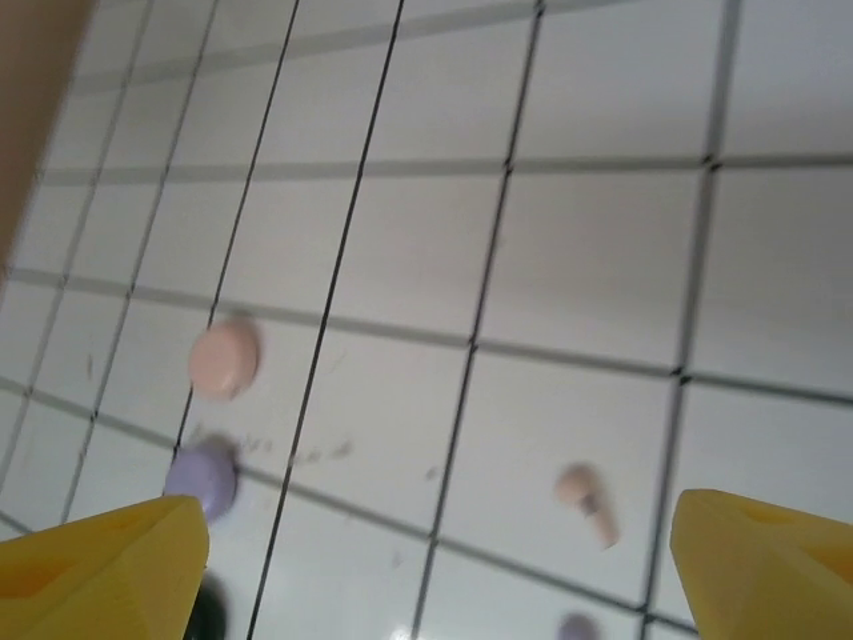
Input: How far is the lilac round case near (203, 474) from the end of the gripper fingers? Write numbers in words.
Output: twenty-seven centimetres
